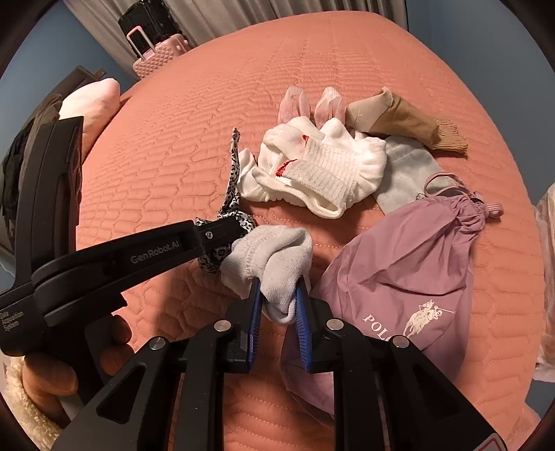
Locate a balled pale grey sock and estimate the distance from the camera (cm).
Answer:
(274, 259), 11.5 cm

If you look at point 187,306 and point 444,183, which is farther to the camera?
point 187,306

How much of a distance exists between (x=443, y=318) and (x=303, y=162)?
5.10 inches

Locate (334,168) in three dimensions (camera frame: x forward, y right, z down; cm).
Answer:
(14.0, 3.9, -4.4)

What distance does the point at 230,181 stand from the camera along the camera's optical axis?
0.17 metres

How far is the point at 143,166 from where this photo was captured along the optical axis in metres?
0.30

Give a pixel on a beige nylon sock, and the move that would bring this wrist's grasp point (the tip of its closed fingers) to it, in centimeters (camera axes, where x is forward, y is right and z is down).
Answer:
(406, 121), offset (0.3, 10.0, -12.5)

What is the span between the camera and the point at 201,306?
0.540 ft

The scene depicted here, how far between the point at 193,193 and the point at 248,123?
0.11 metres

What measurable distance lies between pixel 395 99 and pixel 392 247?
11.4 cm

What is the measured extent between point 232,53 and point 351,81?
461 millimetres

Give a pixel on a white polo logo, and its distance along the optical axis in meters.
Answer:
(424, 317), 0.097 meters

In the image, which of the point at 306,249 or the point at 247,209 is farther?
the point at 247,209

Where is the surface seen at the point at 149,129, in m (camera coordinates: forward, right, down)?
(0.373, -0.284, -0.229)

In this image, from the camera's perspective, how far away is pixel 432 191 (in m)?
0.13

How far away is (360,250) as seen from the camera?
122 mm

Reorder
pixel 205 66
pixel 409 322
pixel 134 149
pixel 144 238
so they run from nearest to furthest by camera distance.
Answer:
1. pixel 144 238
2. pixel 409 322
3. pixel 134 149
4. pixel 205 66

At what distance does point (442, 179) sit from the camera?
0.13 meters

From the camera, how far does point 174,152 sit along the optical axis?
0.922 ft

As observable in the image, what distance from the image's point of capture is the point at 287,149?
157 mm
